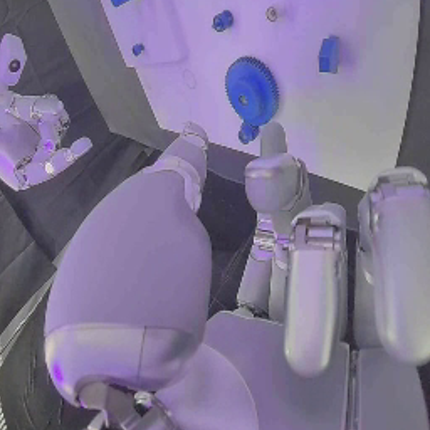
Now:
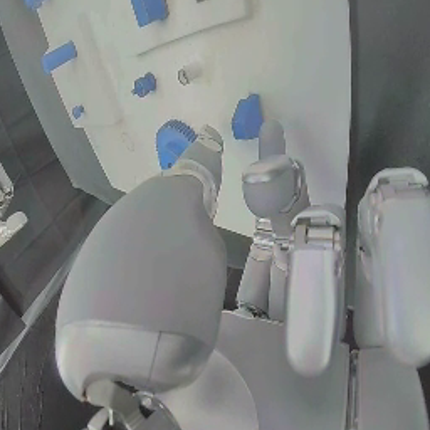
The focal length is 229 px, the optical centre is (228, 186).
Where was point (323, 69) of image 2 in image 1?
[397, 24]
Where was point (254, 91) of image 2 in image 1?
[335, 34]
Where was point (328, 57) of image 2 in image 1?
[402, 15]
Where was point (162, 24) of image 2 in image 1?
out of view
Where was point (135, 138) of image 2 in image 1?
[199, 75]
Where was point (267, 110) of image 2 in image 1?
[345, 52]
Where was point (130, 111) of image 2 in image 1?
[197, 49]
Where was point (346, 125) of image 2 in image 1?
[411, 73]
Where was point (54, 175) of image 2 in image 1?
[87, 123]
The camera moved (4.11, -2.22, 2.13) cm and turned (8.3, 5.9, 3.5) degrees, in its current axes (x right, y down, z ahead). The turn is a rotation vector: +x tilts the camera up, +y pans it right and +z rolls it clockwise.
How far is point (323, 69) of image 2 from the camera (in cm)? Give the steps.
Same point in image 1: (397, 24)
Lens distortion: too large to triangulate
Depth ~ 11.0 cm
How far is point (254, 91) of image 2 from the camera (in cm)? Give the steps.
Same point in image 1: (335, 34)
Lens distortion: too large to triangulate
Depth ~ 14.1 cm
